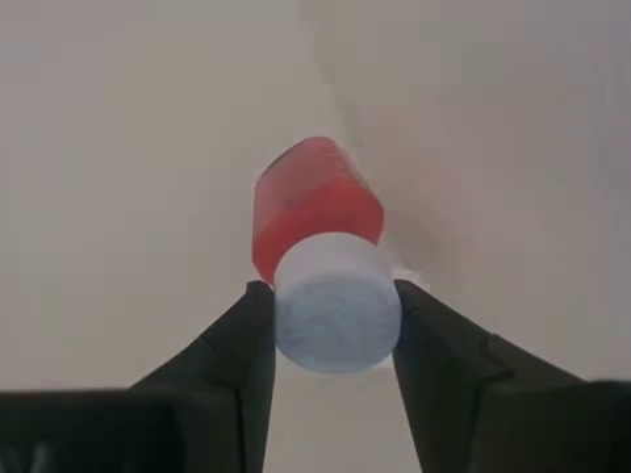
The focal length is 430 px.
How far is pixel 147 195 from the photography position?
237 mm

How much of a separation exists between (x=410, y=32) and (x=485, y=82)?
0.157 ft

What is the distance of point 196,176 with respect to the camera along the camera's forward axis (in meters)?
0.24

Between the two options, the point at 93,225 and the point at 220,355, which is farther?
the point at 93,225

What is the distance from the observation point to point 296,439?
0.28m

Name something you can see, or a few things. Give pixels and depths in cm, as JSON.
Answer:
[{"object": "red bottle", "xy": [313, 197], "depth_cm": 12.6}]

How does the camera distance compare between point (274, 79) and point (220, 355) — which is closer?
point (220, 355)

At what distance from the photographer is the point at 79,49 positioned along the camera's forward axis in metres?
0.22

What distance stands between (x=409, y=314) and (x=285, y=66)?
0.635 ft

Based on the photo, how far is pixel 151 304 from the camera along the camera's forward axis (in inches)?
9.64

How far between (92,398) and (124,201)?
0.726 feet

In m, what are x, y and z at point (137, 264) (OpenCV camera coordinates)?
(-0.102, 0.016, 0.240)

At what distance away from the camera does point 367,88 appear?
22.8cm

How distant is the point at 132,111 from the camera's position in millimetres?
229

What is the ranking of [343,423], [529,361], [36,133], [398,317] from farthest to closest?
[343,423] → [36,133] → [398,317] → [529,361]

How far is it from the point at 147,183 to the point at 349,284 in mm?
180

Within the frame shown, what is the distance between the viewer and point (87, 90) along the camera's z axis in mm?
222

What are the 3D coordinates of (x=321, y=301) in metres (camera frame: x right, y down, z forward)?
(0.001, 0.014, 0.093)
